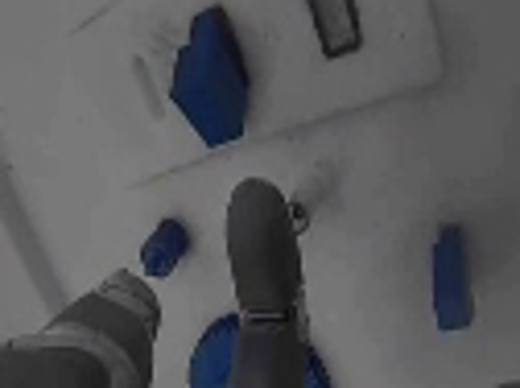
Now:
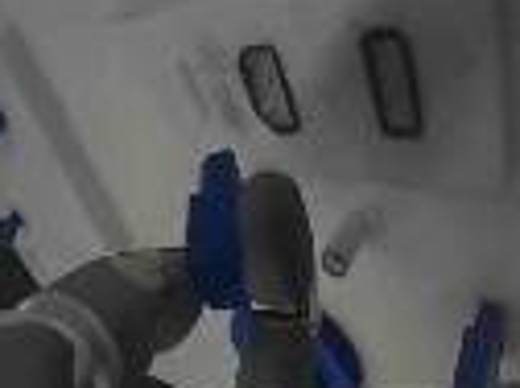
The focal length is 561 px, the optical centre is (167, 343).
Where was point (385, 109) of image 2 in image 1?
[326, 31]
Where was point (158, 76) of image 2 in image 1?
[112, 79]
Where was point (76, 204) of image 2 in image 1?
[22, 273]
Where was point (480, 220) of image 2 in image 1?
[425, 133]
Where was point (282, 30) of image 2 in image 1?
out of view
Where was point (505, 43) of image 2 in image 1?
out of view
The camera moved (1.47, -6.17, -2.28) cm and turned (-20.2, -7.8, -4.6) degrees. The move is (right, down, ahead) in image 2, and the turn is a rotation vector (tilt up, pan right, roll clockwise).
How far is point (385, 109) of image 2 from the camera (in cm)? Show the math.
Same point in image 1: (326, 31)
Lens distortion: too large to triangulate
Depth by eye ≈ 12.3 cm
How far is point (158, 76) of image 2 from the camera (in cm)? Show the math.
Same point in image 1: (112, 79)
Lens distortion: too large to triangulate
Depth by eye ≈ 16.7 cm
